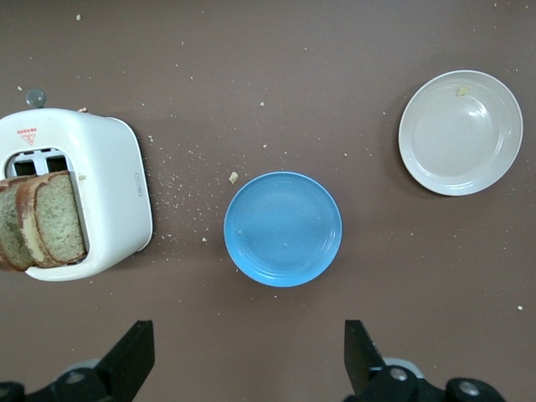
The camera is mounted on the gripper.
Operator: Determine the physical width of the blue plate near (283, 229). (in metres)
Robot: ~0.199 m.
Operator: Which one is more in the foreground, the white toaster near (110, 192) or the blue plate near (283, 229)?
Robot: The white toaster.
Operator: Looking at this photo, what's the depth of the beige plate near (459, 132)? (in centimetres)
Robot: ~53.2 cm.
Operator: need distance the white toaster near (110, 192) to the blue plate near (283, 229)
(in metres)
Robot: ~0.278 m.
